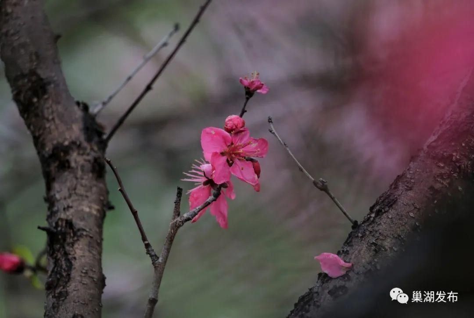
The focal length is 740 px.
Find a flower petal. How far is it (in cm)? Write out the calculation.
Location: (199, 199)
Edges: (192, 222), (202, 186)
Apparent size = √((202 - 192)² + (222 - 186)²) = 37 px
Physical size ≈ 1.9 cm
Distance = focal length × physical size / apparent size = 740 × 1.9 / 37 = 38.0 cm
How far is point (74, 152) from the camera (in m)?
0.430
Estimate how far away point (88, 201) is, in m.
0.416
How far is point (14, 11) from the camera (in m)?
0.460
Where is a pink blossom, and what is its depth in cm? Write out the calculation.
Location: (206, 192)
Edges: (193, 164), (226, 228)
Apparent size = √((226 - 193)² + (228 - 164)²) = 72 px
Physical size ≈ 3.6 cm
Distance = focal length × physical size / apparent size = 740 × 3.6 / 72 = 37.0 cm
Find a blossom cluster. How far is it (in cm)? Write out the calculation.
Location: (226, 160)
Edges: (195, 221), (258, 73)
Apparent size = √((258 - 195)² + (221 - 73)²) = 161 px
Physical size ≈ 7.7 cm
Distance = focal length × physical size / apparent size = 740 × 7.7 / 161 = 35.4 cm
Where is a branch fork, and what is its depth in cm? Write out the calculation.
Location: (315, 183)
Edges: (268, 116), (356, 227)
Apparent size = √((356 - 268)² + (227 - 116)²) = 142 px
Physical size ≈ 6.6 cm
Distance = focal length × physical size / apparent size = 740 × 6.6 / 142 = 34.4 cm
